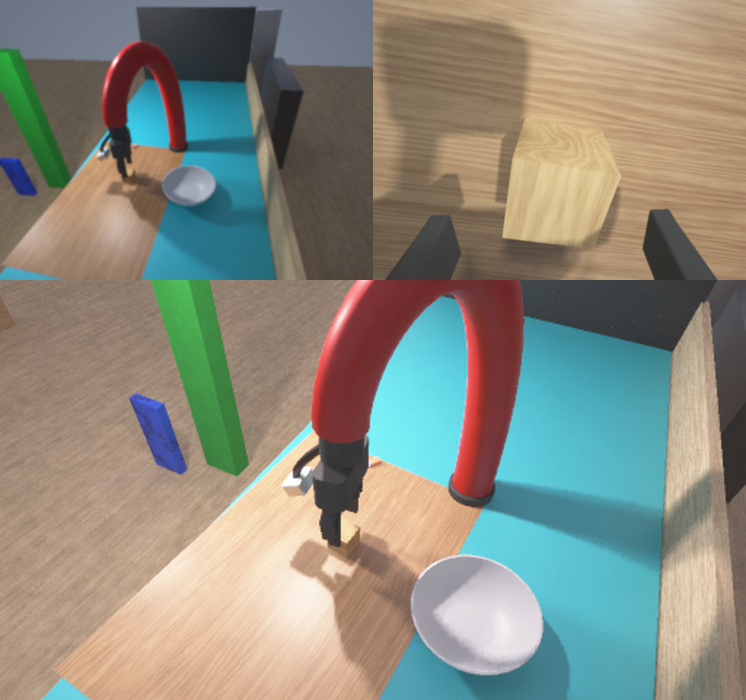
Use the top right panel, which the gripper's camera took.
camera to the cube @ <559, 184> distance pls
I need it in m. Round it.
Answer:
approximately 0.09 m
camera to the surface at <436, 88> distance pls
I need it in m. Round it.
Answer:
approximately 0.11 m
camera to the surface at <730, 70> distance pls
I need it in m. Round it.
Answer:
approximately 0.11 m
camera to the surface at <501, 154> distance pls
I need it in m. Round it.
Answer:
approximately 0.13 m
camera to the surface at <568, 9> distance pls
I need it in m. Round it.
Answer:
approximately 0.10 m
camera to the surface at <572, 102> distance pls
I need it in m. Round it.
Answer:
approximately 0.12 m
